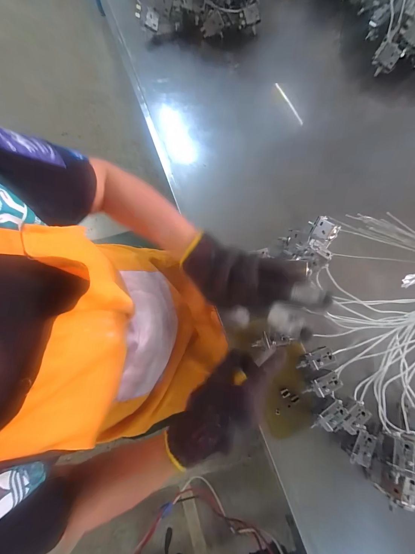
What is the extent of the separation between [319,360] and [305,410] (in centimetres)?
9.0

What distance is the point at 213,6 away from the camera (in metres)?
0.58

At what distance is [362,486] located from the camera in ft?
1.65

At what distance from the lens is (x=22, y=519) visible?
25.6 cm

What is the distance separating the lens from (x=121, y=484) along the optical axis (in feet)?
0.94

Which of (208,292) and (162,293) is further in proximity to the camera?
(162,293)

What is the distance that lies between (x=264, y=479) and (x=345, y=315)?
0.86m

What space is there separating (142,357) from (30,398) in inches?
7.98

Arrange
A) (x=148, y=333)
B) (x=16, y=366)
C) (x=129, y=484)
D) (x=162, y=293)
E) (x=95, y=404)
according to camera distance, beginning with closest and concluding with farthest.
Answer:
(x=16, y=366) < (x=95, y=404) < (x=129, y=484) < (x=148, y=333) < (x=162, y=293)

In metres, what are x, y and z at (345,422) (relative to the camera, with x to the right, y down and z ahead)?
(0.188, 0.197, 0.334)

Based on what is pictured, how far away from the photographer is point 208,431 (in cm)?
25.8

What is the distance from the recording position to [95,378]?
0.26m

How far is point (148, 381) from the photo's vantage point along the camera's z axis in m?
0.42

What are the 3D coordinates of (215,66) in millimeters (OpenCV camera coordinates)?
(22, -560, 654)

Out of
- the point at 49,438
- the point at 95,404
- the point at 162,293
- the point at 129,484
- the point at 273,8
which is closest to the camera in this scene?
the point at 49,438

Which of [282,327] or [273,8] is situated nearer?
[282,327]

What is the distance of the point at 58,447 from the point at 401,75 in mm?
950

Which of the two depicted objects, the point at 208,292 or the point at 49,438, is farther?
the point at 208,292

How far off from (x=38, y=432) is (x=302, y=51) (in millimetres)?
955

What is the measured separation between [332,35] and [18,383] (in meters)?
0.97

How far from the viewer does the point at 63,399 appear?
0.23 metres

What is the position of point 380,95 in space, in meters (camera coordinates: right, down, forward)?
(0.407, -0.428, 0.580)

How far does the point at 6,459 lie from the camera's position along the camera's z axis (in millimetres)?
185
